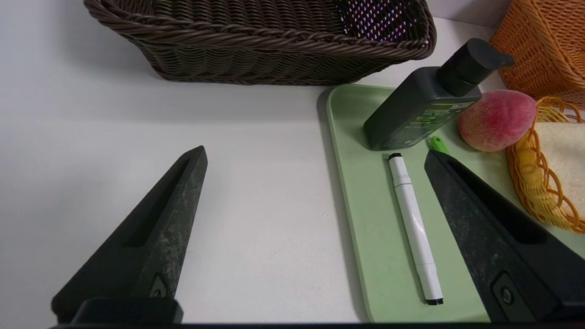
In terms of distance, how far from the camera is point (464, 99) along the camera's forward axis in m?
0.252

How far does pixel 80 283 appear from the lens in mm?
64

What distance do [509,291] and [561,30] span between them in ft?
2.217

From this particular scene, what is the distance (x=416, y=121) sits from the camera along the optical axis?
27.4 centimetres

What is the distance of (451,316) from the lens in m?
0.279

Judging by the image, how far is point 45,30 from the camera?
0.283 metres

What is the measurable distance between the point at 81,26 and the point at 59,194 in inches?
7.02

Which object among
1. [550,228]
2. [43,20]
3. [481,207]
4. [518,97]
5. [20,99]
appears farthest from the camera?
[550,228]

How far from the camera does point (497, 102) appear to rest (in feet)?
1.088

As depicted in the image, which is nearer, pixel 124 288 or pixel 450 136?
pixel 124 288

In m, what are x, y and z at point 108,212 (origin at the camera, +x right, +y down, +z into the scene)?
(-0.148, 0.037, 0.236)

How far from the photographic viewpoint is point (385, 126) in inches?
11.74

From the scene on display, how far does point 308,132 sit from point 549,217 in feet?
0.951

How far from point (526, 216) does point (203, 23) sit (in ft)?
0.712

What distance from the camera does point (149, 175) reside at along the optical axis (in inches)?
10.07

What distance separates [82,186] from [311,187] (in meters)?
0.200

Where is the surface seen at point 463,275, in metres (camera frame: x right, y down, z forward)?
(0.177, 0.112, 0.300)

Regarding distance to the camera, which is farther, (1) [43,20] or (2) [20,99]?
(1) [43,20]

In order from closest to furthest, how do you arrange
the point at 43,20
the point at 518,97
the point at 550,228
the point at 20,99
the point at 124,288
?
the point at 124,288 → the point at 20,99 → the point at 43,20 → the point at 518,97 → the point at 550,228

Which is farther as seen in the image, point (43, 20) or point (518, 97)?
point (518, 97)

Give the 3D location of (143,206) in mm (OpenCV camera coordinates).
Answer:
(-44, 12, 87)

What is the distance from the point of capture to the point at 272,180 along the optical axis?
0.938 ft

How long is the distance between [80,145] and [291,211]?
0.193 m
